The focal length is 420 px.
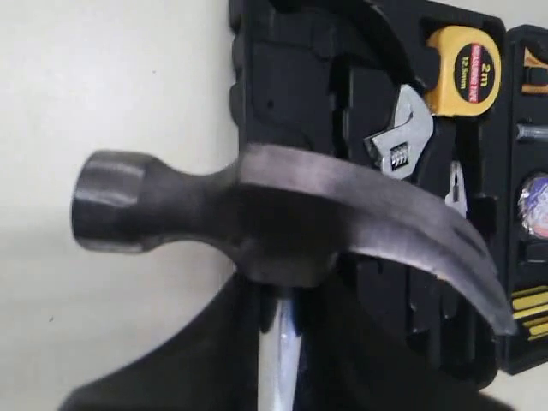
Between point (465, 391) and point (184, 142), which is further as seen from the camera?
point (184, 142)

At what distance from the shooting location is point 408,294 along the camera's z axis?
0.916 feet

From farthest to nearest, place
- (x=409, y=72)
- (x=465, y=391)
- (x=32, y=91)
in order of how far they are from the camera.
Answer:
(x=409, y=72) > (x=32, y=91) > (x=465, y=391)

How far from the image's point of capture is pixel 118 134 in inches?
8.19

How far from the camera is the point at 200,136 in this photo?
22.8cm

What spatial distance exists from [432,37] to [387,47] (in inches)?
1.62

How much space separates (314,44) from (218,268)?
13.6 centimetres

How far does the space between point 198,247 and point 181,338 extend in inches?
6.16

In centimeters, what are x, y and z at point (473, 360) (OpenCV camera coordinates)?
(15.0, 12.8, 31.8)

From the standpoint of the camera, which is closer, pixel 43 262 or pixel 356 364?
pixel 356 364

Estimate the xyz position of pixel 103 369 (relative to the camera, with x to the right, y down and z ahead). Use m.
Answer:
(-0.083, 0.089, 0.209)

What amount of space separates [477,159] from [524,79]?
8.7 cm

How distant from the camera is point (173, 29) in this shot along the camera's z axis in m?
0.219

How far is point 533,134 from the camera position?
0.336m

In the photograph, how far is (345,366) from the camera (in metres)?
0.067

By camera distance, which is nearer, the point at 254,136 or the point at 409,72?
the point at 254,136

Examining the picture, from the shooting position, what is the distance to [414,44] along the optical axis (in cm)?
26.8

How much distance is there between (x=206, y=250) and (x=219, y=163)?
0.049 metres

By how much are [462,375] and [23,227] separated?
304 mm

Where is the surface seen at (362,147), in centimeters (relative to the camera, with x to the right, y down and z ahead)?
(5.4, -2.5, 25.5)

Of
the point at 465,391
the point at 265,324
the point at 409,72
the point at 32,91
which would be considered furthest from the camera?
the point at 409,72

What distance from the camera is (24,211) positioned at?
0.189 m

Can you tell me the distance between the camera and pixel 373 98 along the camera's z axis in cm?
25.8
